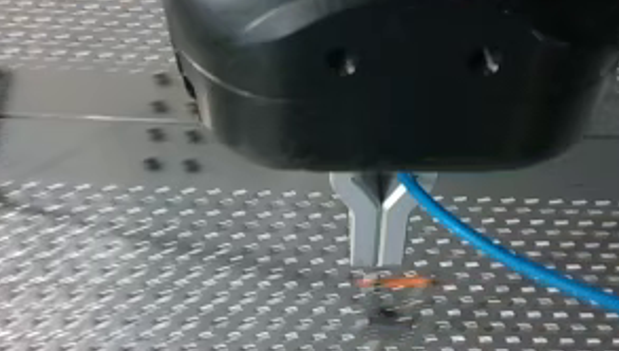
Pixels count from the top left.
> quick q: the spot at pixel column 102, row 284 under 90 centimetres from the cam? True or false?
True
